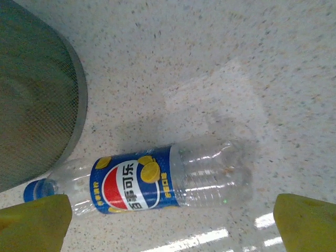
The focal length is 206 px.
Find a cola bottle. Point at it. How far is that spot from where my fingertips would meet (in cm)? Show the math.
Where the fingertips would meet: pixel (171, 204), depth ≈ 9.3 cm
Cola bottle: pixel (152, 181), depth ≈ 16.9 cm
Ahead = object depth - fingertip depth = 16.9 - 9.3 = 7.6 cm
Right of the fingertips ≈ -1.5 cm
Down from the fingertips ≈ 0.9 cm
Total distance = √(ahead² + right² + down²) = √(7.6² + (-1.5)² + 0.9²) = 7.8 cm
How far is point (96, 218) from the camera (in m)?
0.25
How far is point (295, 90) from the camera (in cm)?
19.6
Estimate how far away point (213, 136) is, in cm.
21.5
